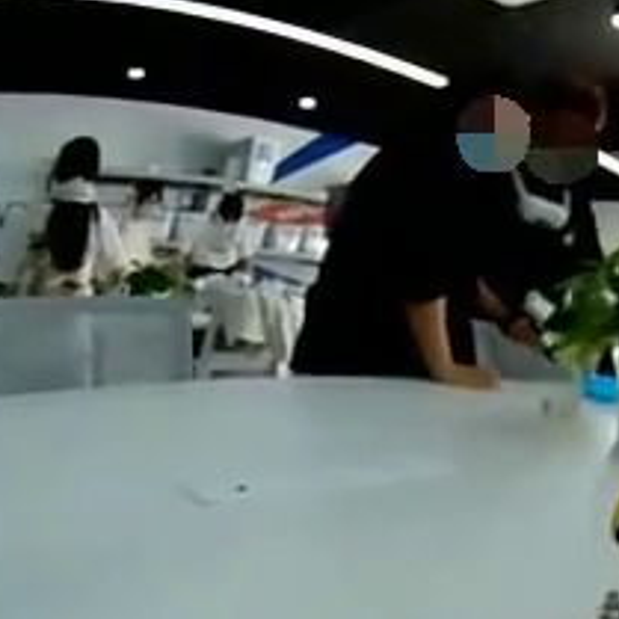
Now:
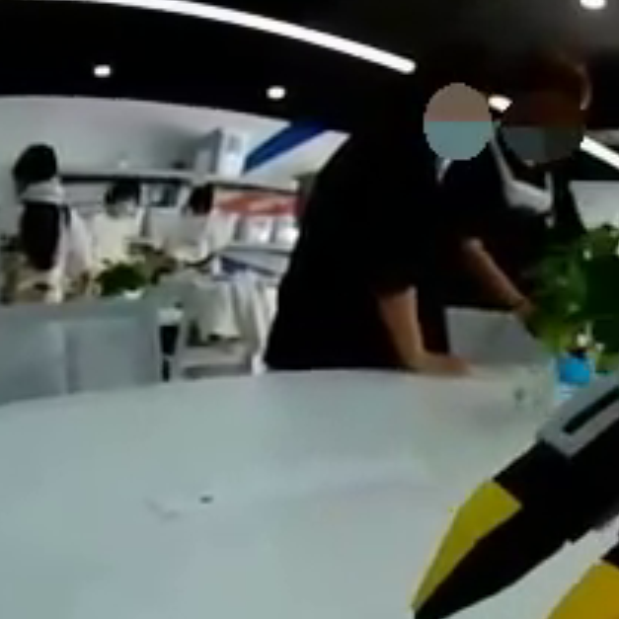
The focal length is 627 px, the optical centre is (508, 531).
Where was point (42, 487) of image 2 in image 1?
[74, 470]
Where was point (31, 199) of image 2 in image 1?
[60, 198]
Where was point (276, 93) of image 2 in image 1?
[308, 103]
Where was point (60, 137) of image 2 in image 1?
[99, 135]
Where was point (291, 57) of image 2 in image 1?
[325, 68]
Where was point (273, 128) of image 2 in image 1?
[304, 139]
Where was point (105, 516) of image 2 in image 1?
[137, 499]
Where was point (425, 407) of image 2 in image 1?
[453, 414]
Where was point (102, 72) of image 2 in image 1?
[136, 75]
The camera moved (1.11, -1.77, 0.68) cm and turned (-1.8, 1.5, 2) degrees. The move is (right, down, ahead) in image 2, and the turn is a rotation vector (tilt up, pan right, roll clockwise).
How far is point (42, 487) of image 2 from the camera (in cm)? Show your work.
Same point in image 1: (74, 470)
Lens distortion: too large to triangulate
Estimated depth ≈ 47.0 cm
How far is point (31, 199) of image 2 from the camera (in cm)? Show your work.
Same point in image 1: (60, 198)
Lens distortion: too large to triangulate
Estimated depth ≈ 161.0 cm
